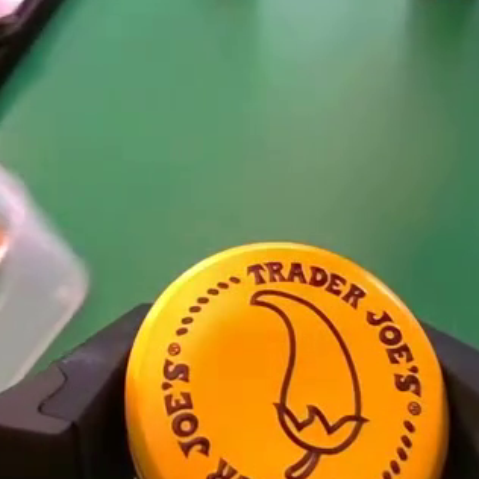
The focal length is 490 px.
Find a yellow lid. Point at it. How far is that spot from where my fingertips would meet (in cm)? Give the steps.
Where the fingertips would meet: at (268, 331), depth ≈ 11.0 cm
Yellow lid: at (287, 403), depth ≈ 7.0 cm
Ahead = object depth - fingertip depth = 7.0 - 11.0 = -4.0 cm
Right of the fingertips ≈ -0.1 cm
Down from the fingertips ≈ 0.4 cm
Total distance = √(ahead² + right² + down²) = √((-4.0)² + (-0.1)² + 0.4²) = 4.0 cm
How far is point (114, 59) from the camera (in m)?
0.37
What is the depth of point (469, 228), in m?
0.24
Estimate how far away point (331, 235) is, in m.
0.26
